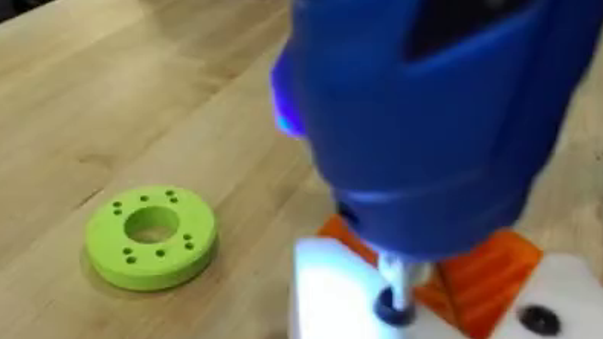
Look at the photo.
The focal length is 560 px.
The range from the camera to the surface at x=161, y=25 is 27 inches.
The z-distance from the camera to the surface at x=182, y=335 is 13 inches.
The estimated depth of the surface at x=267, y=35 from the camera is 27 inches.
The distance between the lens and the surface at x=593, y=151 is 21 inches.
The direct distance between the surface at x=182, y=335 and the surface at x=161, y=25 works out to 18 inches.
